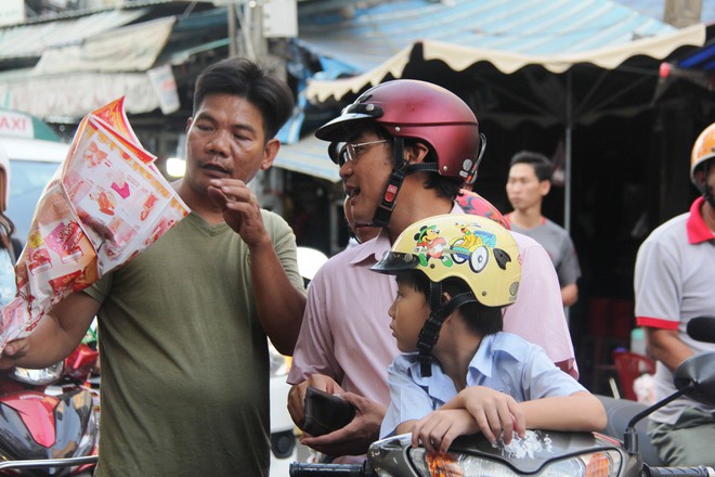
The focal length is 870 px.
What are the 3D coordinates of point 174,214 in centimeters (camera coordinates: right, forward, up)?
(-52, 248, 7)

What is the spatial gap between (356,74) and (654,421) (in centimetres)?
860

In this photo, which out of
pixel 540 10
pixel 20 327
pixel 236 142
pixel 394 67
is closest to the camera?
pixel 20 327

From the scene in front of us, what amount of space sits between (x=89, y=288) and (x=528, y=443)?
4.91ft

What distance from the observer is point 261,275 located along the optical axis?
2668 millimetres

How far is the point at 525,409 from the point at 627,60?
6.61 meters

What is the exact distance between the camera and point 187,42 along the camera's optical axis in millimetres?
14961

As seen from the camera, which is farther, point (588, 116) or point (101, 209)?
point (588, 116)

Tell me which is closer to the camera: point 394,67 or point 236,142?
point 236,142

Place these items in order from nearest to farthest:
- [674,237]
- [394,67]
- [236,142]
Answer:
[236,142] < [674,237] < [394,67]

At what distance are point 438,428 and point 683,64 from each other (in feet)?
20.6

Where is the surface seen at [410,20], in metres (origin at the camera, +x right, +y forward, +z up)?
(0.86, 14.11, 3.55)

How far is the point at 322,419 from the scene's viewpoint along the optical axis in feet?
7.36

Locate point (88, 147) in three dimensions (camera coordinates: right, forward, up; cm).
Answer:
(-73, 236, 25)

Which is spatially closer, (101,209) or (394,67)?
(101,209)

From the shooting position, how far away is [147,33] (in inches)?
569

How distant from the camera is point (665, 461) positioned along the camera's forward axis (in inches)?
141

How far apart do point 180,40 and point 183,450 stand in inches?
517

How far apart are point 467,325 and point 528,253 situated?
0.37m

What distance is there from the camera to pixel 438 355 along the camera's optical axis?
214 cm

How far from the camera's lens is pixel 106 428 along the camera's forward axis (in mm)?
2719

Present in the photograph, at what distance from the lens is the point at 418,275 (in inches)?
81.7

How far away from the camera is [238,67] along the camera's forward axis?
294cm
